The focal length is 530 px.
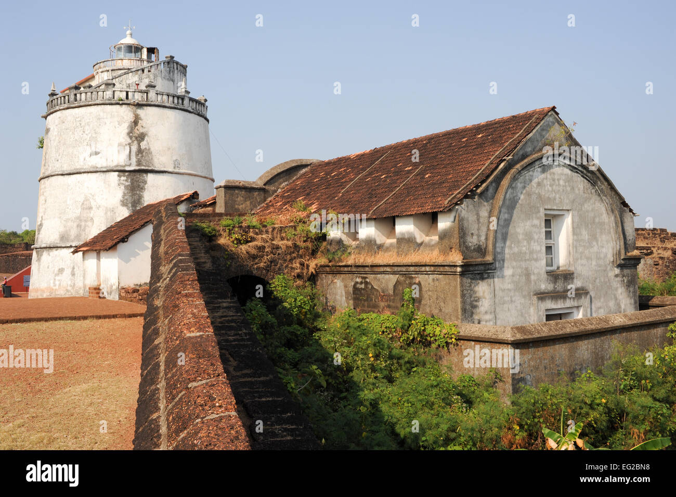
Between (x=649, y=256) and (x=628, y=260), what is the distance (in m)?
9.64

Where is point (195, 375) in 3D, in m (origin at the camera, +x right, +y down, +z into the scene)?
(-0.90, 0.80, 3.35)

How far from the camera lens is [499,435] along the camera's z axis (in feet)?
27.7

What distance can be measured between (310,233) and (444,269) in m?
4.61

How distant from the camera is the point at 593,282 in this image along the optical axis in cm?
1330

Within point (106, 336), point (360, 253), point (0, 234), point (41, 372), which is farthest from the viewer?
point (0, 234)

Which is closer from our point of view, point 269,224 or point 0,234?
point 269,224

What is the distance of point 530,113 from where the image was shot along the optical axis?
508 inches

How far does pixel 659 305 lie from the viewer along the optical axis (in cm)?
1469

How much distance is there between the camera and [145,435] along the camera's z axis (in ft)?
10.6

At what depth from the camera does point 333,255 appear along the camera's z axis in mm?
14047

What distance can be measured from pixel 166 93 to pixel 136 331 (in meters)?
13.9

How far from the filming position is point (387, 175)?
14695 millimetres

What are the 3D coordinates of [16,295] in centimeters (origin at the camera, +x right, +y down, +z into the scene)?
(-1492, 220, 2477)

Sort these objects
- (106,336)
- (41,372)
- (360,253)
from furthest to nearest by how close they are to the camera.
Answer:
1. (360,253)
2. (106,336)
3. (41,372)

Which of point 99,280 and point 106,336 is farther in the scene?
point 99,280

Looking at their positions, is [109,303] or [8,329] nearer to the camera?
[8,329]

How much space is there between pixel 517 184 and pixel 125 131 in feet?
49.0

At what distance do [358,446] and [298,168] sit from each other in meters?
13.2

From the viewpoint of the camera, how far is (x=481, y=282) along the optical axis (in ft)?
35.9

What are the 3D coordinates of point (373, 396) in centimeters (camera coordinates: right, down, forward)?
(63, 260, 939)

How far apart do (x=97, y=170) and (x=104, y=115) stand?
6.96ft

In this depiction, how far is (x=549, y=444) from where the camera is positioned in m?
6.13
